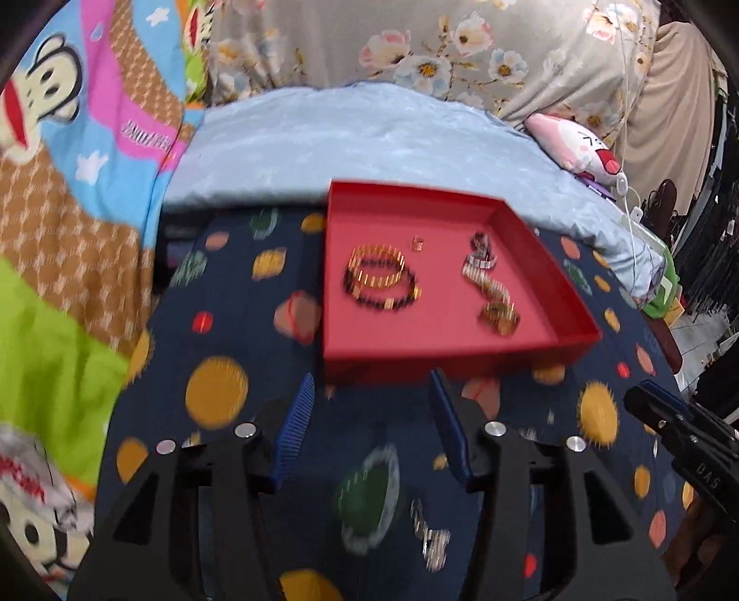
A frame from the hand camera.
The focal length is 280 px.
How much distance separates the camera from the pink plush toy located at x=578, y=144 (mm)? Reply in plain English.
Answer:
The camera is separated from the pink plush toy located at x=578, y=144 by 689 millimetres.
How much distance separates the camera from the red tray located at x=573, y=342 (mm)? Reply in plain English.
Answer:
The camera is separated from the red tray located at x=573, y=342 by 188 millimetres.
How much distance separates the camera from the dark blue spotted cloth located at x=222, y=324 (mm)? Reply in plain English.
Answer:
The camera is separated from the dark blue spotted cloth located at x=222, y=324 by 223 millimetres.
